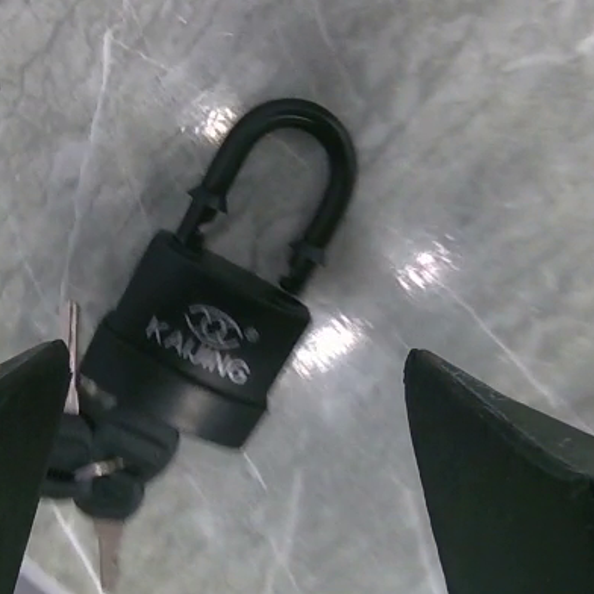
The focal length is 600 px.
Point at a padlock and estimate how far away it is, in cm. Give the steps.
Position in the image: (196, 341)
Edge pixels: (157, 418), (312, 103)
Apparent size = sqrt((312 - 157)**2 + (418 - 103)**2) = 351 px
Physical size ~ 10.2 cm
Depth = focal length * physical size / apparent size = 600 * 10.2 / 351 = 17.4 cm
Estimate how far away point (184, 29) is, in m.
0.167
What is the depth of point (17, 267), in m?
0.190
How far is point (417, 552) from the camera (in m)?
0.224
